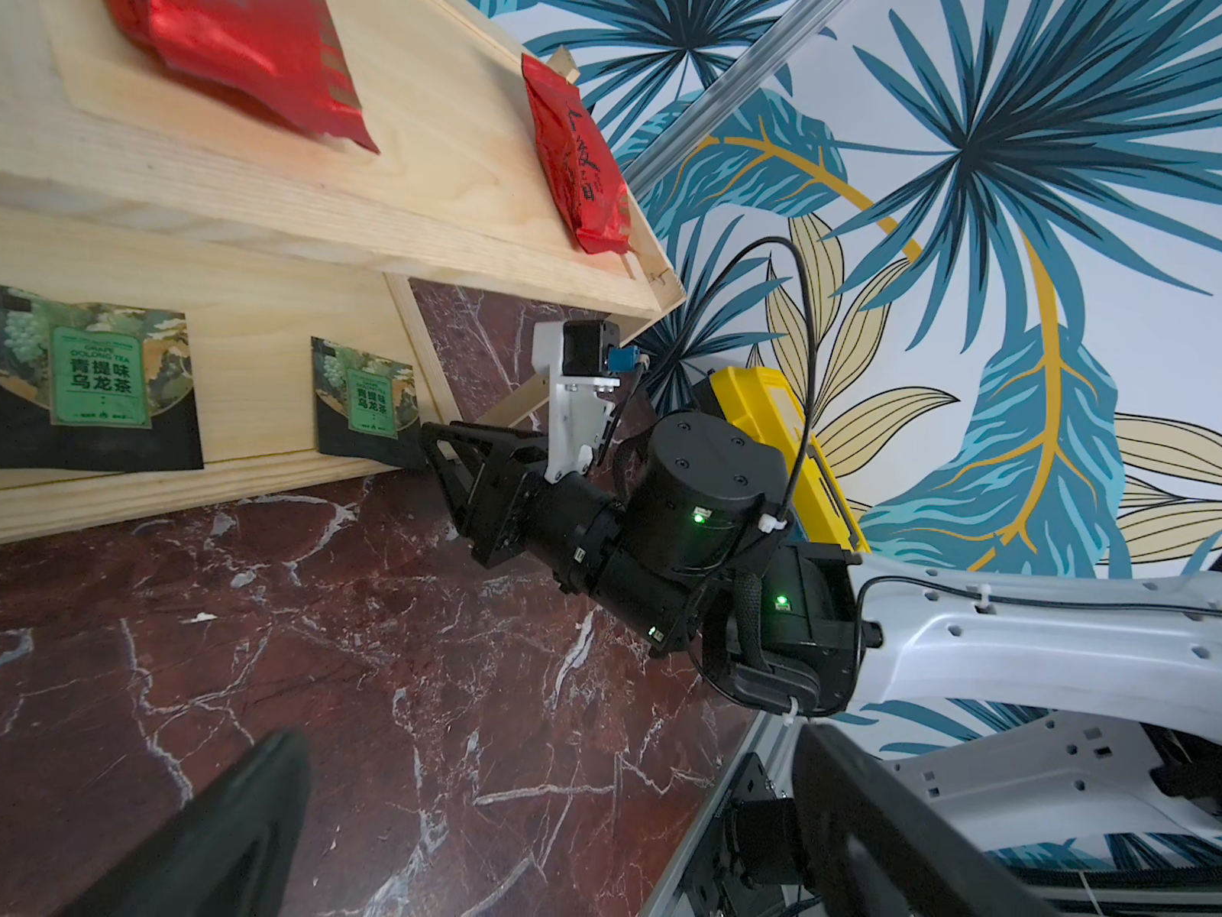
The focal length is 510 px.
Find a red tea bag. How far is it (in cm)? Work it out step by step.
Location: (589, 189)
Endpoints: (543, 168), (604, 140)
Size in the image = √((604 - 543)² + (168 - 140)²) = 67 px
Real size ≈ 3.7 cm
Depth = focal length · real size / size in the image = 510 · 3.7 / 67 = 28.2 cm
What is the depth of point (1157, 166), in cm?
51.8
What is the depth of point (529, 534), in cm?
31.3
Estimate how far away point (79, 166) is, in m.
0.100
